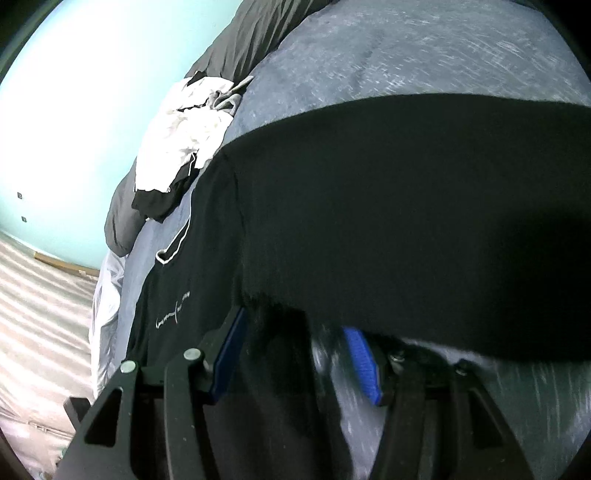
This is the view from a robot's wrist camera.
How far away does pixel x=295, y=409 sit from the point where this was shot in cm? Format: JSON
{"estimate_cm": 10.4}
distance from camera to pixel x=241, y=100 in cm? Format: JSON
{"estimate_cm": 44.7}
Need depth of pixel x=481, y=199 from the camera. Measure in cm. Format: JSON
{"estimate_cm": 6.7}
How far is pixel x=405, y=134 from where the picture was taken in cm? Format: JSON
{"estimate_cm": 9.5}
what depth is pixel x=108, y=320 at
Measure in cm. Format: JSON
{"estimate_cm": 89.5}
